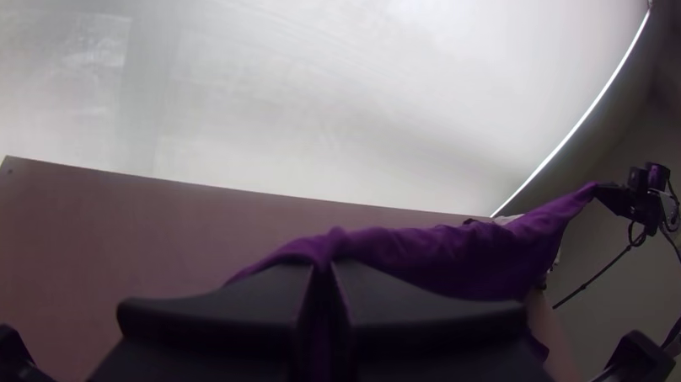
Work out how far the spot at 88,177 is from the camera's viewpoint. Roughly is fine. 25 cm
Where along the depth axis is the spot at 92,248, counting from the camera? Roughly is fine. 21 cm
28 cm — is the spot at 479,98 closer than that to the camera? Nope
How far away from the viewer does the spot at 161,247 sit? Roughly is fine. 27 cm
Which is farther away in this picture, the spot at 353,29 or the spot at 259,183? The spot at 259,183
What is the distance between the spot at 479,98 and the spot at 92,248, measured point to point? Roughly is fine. 73 cm
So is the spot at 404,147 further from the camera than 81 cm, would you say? Nope
